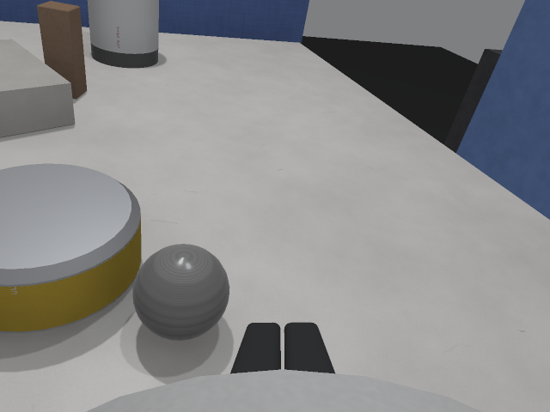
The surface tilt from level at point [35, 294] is 90°.
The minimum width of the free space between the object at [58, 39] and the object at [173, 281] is 9.4in.
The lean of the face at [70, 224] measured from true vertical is 90°.
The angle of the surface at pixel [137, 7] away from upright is 0°.
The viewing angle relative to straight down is 56°.
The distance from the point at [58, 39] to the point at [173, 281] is 10.7in.
